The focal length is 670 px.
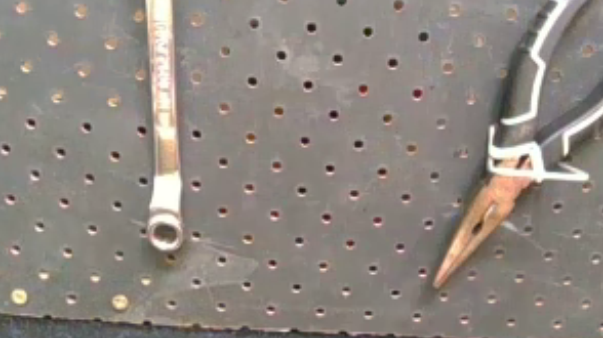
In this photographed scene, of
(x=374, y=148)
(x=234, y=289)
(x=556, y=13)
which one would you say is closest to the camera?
(x=556, y=13)

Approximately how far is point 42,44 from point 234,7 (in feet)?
0.29

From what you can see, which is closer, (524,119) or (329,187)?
(524,119)

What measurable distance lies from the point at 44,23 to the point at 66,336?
0.15 m

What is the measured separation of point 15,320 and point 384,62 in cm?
23.2

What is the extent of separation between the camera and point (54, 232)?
34.1 centimetres

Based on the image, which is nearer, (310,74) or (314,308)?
(310,74)

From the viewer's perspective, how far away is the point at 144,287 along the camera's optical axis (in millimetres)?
349

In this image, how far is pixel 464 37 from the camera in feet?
1.03

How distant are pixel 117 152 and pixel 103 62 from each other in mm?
43

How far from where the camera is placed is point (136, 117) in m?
0.33

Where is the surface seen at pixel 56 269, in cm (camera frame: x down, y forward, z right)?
(5.2, 34.6, -12.6)

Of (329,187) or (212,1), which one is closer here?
(212,1)

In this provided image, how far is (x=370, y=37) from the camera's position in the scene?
1.031ft

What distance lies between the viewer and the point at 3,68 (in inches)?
12.65

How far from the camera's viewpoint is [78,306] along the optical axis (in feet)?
1.16

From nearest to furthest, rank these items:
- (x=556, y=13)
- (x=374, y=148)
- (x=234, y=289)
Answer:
(x=556, y=13), (x=374, y=148), (x=234, y=289)

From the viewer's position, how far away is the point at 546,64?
30.4cm

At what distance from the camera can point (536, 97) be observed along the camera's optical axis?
309mm

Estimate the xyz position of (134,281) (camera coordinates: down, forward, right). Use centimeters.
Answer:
(5.9, 34.8, -8.7)

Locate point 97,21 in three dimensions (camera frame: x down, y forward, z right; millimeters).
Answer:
(-66, 315, -91)

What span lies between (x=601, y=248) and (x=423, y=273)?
3.73 inches

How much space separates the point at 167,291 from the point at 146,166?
6.8cm
